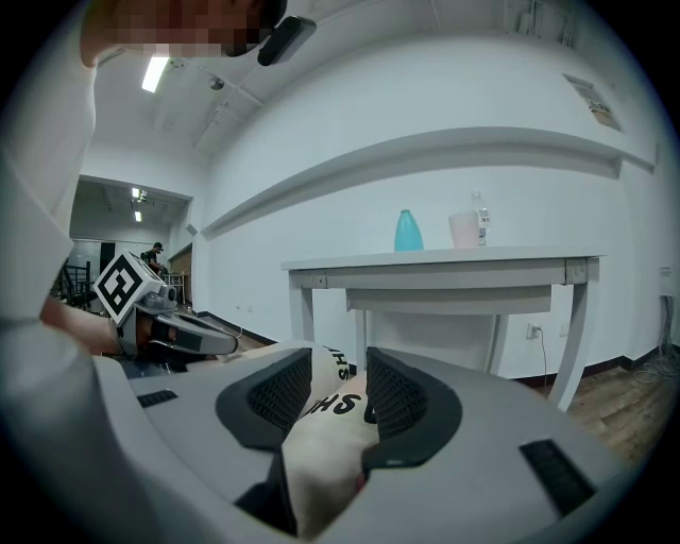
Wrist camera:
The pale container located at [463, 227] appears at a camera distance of 332 millimetres.
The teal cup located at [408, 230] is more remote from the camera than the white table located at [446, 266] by 142 millimetres.
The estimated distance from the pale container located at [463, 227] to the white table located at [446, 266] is 153 millimetres.
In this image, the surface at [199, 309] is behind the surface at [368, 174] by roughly 1287 millimetres.
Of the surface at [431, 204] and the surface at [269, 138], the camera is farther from the surface at [269, 138].
